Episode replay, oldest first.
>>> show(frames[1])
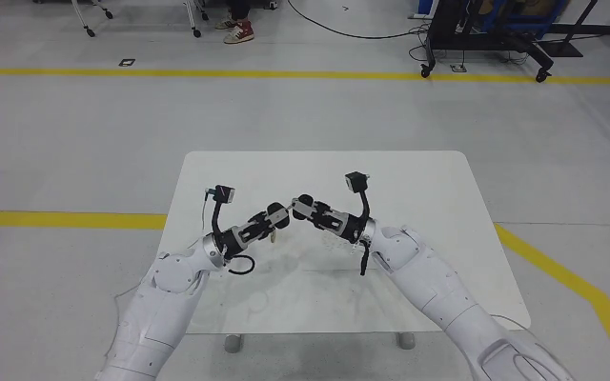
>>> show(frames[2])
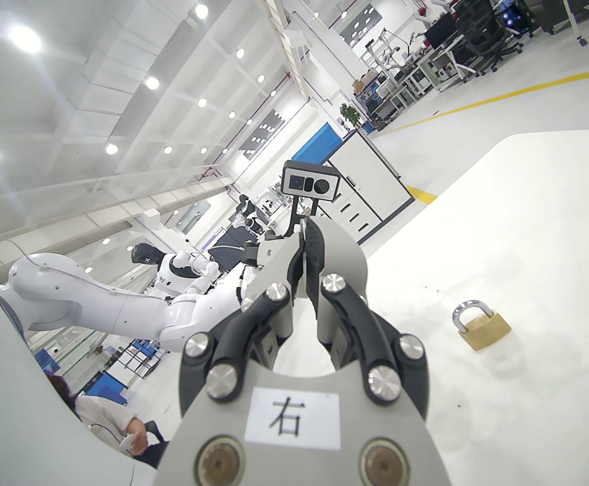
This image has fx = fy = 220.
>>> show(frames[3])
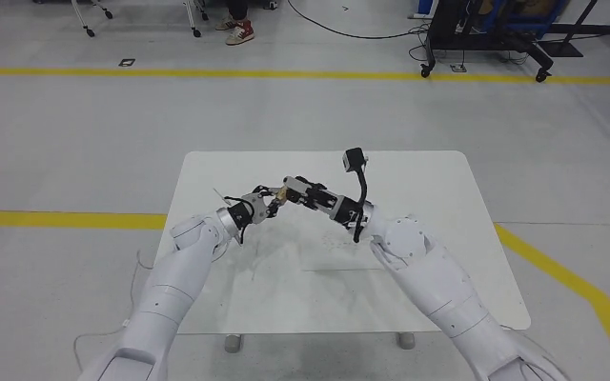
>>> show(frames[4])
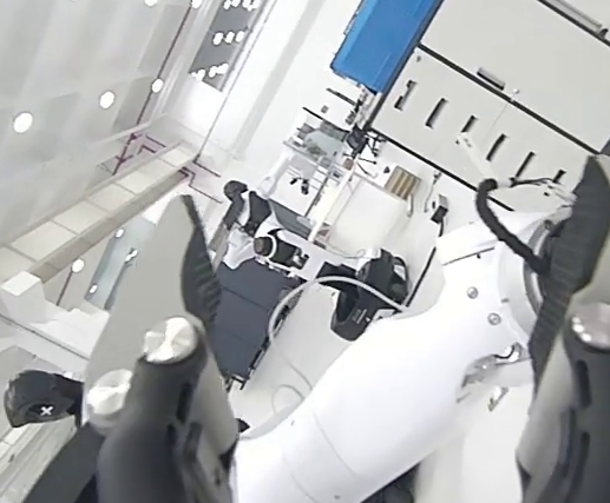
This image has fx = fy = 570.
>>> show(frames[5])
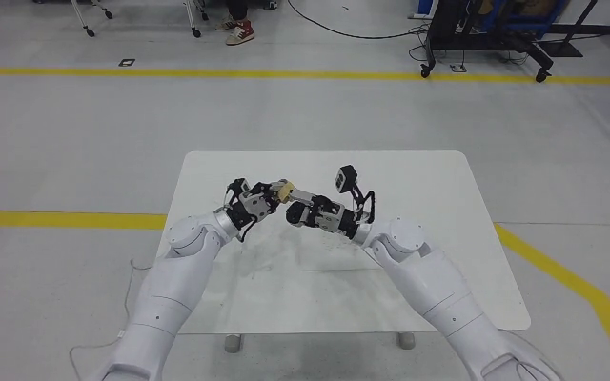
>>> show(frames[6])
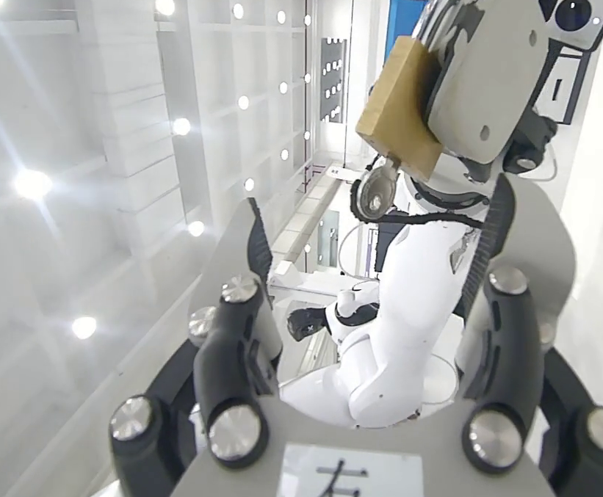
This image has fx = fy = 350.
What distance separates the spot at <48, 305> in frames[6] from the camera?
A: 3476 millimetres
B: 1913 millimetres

A

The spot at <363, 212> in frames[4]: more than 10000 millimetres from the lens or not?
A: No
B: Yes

A

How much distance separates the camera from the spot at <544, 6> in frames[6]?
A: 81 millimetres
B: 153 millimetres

B

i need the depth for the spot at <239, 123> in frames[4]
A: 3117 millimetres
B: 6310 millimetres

B

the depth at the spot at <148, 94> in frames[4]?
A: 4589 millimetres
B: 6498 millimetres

B

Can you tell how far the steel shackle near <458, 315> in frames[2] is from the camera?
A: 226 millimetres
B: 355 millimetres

A

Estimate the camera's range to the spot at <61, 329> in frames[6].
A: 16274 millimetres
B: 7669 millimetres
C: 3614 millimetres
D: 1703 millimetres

C

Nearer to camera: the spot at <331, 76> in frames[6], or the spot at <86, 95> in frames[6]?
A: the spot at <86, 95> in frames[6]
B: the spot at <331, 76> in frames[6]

A

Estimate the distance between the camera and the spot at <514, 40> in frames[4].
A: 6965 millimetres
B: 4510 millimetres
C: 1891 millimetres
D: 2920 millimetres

C

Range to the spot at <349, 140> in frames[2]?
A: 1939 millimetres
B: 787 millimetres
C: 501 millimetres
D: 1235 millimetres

A

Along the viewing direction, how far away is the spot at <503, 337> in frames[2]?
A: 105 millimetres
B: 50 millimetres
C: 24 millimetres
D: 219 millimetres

D

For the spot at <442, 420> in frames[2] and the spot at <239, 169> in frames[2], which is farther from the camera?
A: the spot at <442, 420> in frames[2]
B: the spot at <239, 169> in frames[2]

B

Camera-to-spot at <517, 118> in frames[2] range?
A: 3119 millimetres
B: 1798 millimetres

B

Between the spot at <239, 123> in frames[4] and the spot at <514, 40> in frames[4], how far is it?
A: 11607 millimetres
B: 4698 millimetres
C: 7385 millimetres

B

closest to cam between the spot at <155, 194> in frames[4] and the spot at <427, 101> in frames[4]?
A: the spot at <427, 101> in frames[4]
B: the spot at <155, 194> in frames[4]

A

